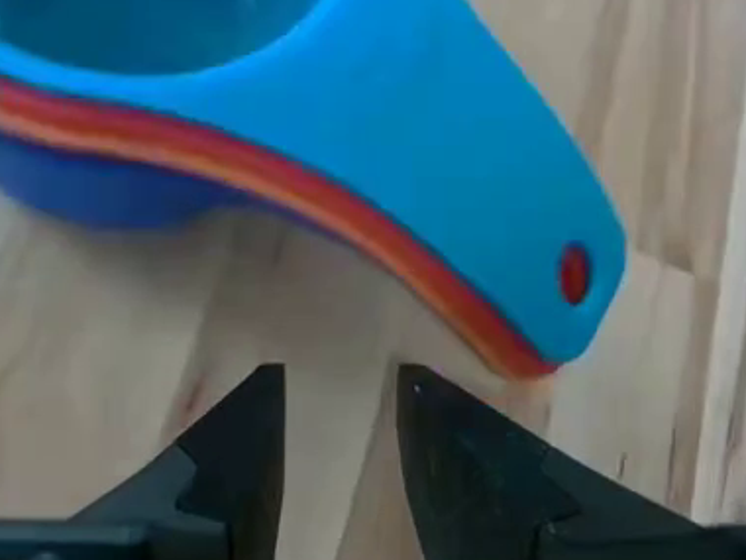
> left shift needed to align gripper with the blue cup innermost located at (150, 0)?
yes
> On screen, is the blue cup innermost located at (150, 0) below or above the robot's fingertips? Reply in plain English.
The blue cup innermost located at (150, 0) appears above the robot's fingertips in the camera image.
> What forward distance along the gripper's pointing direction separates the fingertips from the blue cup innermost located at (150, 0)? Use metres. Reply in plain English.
In the pointing direction, the distance still to close between the jaws and the blue cup innermost located at (150, 0) is 0.044 metres.
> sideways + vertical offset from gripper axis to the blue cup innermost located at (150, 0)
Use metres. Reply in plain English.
To center the blue cup innermost located at (150, 0) on the tool axis, the gripper moves 0.039 metres left and 0.066 metres up.
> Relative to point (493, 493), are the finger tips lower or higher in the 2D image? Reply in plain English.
In the 2D image, the finger tips appear higher than point (493, 493).
